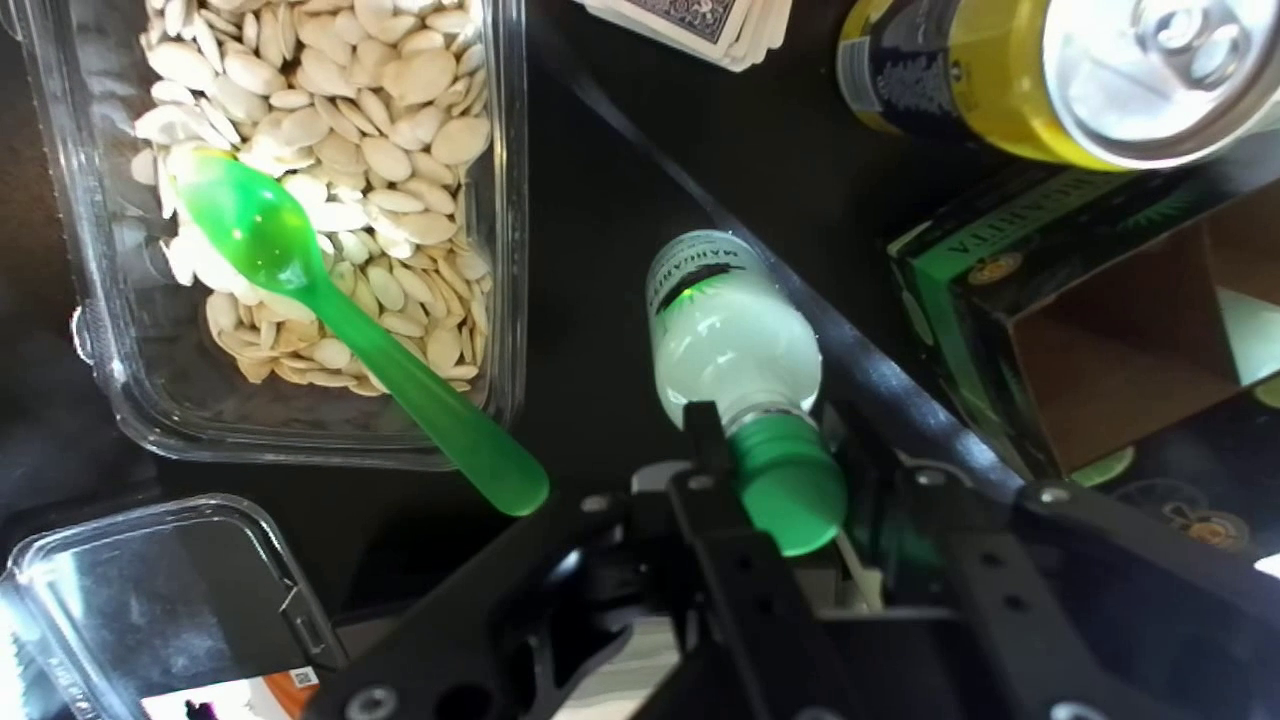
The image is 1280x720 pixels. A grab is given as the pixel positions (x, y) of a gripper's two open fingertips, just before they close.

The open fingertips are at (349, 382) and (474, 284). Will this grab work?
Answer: Yes

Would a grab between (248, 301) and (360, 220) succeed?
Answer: Yes

